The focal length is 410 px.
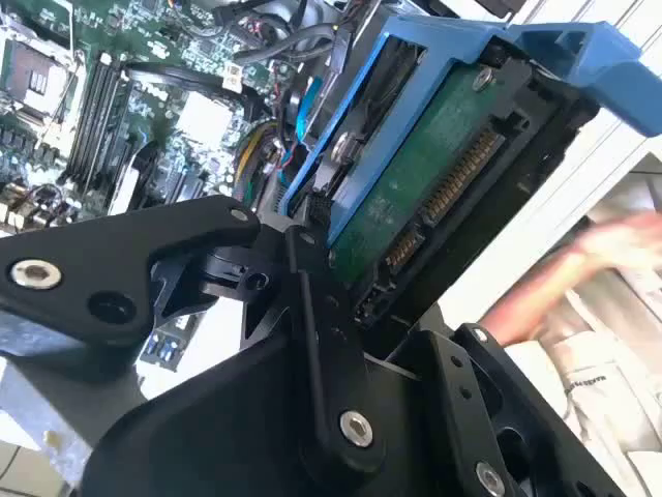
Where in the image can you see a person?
(594, 264)

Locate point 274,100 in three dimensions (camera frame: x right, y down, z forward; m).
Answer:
(-0.055, -0.147, 0.409)

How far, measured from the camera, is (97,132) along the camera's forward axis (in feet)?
1.37

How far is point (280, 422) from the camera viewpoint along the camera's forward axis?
0.219 ft

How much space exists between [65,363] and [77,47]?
16.96 inches

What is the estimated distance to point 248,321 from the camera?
4.51 inches

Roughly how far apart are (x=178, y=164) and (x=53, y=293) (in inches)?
16.23

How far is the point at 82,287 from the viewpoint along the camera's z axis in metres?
0.06

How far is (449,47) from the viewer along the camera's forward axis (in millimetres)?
115

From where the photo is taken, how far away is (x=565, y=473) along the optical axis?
0.08 metres

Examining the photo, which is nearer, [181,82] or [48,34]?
[181,82]

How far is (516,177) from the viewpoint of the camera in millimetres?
90

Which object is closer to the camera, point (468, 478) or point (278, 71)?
point (468, 478)

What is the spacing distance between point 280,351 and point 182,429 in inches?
1.01

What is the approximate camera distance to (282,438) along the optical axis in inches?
2.53

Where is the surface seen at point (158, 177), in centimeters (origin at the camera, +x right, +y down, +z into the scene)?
(-19.0, -7.8, 45.3)

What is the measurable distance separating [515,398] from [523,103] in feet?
0.23

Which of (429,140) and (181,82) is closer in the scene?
(429,140)
